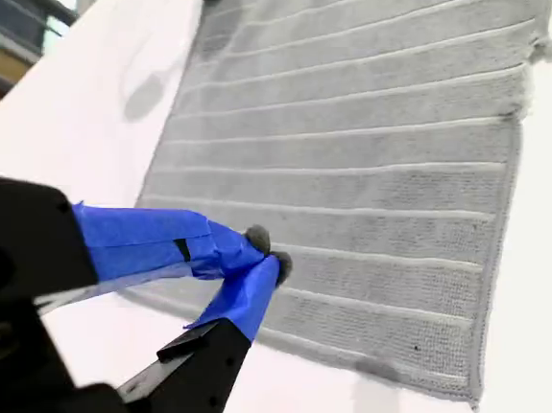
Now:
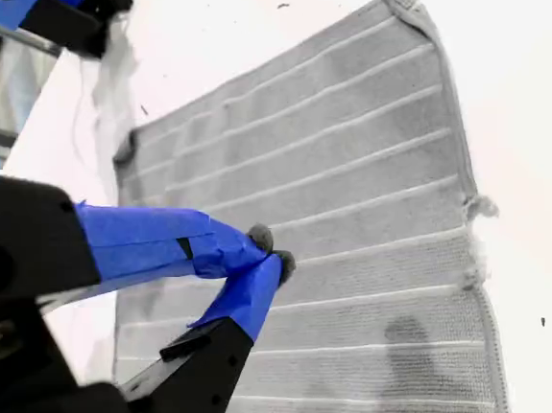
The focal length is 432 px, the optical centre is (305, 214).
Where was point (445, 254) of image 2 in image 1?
[497, 92]
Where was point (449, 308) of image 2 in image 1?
[485, 139]
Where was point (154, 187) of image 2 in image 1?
[225, 28]
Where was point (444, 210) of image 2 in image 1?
[509, 53]
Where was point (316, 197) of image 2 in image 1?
[384, 40]
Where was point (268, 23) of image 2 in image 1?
out of view
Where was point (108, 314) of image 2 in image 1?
[149, 138]
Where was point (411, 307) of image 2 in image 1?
[447, 137]
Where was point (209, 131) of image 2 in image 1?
out of view
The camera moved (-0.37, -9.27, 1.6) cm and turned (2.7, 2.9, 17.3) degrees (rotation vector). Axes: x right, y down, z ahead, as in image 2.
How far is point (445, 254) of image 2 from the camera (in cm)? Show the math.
In image 1: (497, 92)
Lens distortion: small
Corrected for the turn = (497, 92) rotated by (-2.7, -2.9, -17.3) degrees = (429, 69)
Disparity in y = 69 - 254 = -185 px
Pixels from centre = 69 - 214 = -145 px
Depth = (focal length · move down - pixels from centre · move ahead) / disparity = (432 · (-9.27) - (-145) · 1.6) / (-185) = (-4004.64 - (-232)) / (-185) = -3772.64 / (-185) = 20.4 cm
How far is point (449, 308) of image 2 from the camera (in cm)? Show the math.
In image 1: (485, 139)
Lens distortion: small
Corrected for the turn = (485, 139) rotated by (-2.7, -2.9, -17.3) degrees = (432, 115)
Disparity in y = 115 - 308 = -193 px
Pixels from centre = 115 - 214 = -99 px
Depth = (focal length · move down - pixels from centre · move ahead) / disparity = (432 · (-9.27) - (-99) · 1.6) / (-193) = (-4004.64 - (-158.4)) / (-193) = -3846.24 / (-193) = 19.9 cm
